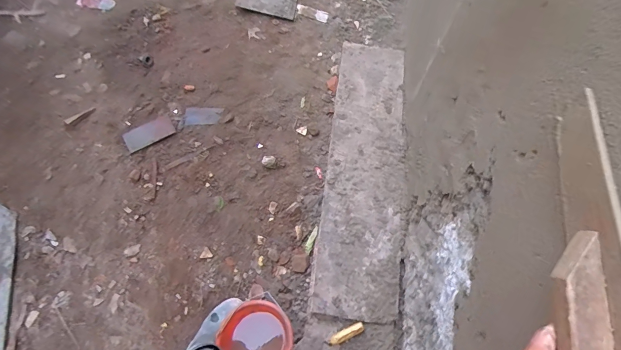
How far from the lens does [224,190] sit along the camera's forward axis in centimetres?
150.1

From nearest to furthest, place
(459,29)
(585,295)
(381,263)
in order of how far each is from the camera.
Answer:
(585,295) → (459,29) → (381,263)

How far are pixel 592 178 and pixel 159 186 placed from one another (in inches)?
57.18

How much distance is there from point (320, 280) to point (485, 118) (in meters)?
0.799

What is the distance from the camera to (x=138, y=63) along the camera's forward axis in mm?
1691

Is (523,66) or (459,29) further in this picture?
(459,29)

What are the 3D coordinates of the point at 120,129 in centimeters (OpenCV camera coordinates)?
(-84.5, -20.1, 158.3)

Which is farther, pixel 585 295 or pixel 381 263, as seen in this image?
pixel 381 263

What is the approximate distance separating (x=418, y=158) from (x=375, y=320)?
0.597 metres

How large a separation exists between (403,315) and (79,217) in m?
1.307

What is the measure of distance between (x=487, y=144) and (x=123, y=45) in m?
1.736

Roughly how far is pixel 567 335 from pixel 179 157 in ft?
4.788

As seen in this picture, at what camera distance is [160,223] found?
55.81 inches

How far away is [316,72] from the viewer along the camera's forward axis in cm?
170.8

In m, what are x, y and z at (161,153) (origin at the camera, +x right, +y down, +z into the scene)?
(-0.641, -0.090, 1.531)

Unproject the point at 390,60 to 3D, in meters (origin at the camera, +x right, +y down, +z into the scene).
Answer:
(0.383, -0.549, 1.712)

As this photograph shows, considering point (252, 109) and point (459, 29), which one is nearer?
point (459, 29)

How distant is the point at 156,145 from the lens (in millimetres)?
1536

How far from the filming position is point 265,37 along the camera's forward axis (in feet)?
5.897

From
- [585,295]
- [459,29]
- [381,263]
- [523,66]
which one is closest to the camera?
[585,295]

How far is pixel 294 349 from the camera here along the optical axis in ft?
4.148

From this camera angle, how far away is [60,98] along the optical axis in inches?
66.64

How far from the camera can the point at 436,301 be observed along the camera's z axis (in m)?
0.980
